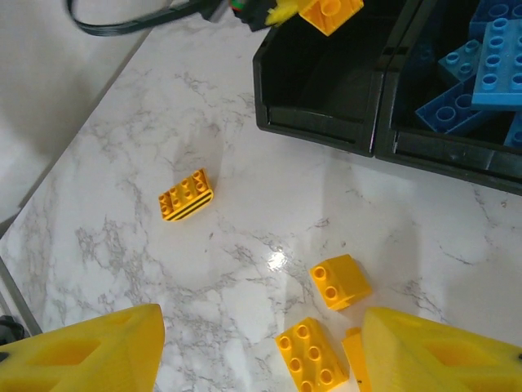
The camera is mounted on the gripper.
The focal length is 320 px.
Which side of the blue brick at pixel (497, 91), right or left as the camera sees it, would you poke so that it slides closer to the yellow lego at pixel (341, 283)? Return JSON. Answer: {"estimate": "right"}
To get the yellow lego at pixel (341, 283) farther from the gripper, should someone slide it right or left in the camera image? Return JSON. Answer: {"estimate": "right"}
To slide the blue lego at pixel (457, 67) toward the centre of the photo, which side of it should you push on, right or left? Return JSON. Answer: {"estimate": "right"}
